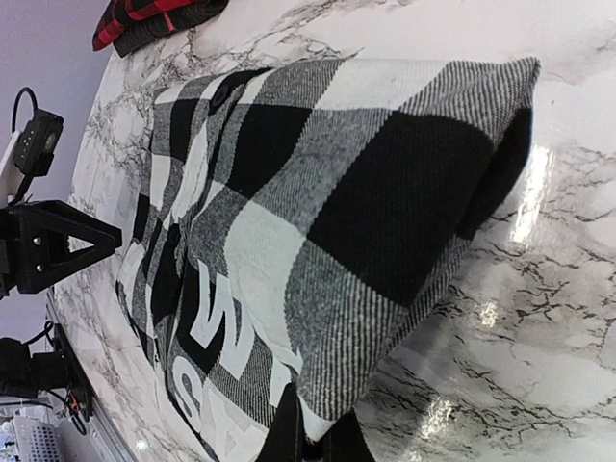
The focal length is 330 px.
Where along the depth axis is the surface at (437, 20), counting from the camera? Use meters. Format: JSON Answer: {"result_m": 0.147}
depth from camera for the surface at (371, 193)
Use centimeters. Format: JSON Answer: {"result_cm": 7.7}
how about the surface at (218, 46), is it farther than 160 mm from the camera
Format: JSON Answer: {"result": true}
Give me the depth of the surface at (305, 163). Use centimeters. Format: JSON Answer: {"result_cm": 9.9}
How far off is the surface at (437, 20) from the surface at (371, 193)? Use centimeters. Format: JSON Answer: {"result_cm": 14.1}
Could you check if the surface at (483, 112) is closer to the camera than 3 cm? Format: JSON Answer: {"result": false}
